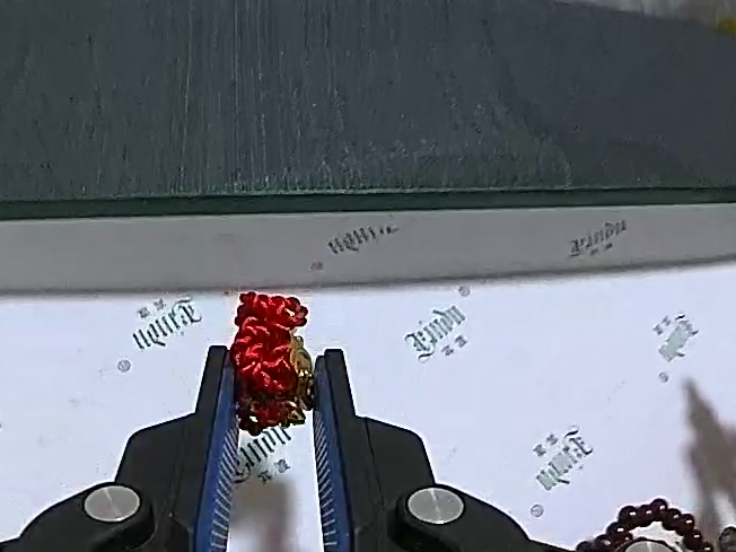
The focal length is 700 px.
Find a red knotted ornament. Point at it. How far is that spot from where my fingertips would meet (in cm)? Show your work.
Where the fingertips would meet: pixel (276, 384), depth ≈ 13.1 cm
Red knotted ornament: pixel (269, 359), depth ≈ 11.5 cm
Forward = object depth - fingertip depth = 11.5 - 13.1 = -1.6 cm
Right of the fingertips ≈ -0.1 cm
Down from the fingertips ≈ -0.8 cm
Total distance = sqrt(forward^2 + right^2 + down^2) = sqrt((-1.6)^2 + (-0.1)^2 + (-0.8)^2) = 1.8 cm
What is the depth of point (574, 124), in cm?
26.9
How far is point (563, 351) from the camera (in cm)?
17.7
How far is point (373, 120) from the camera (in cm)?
26.3
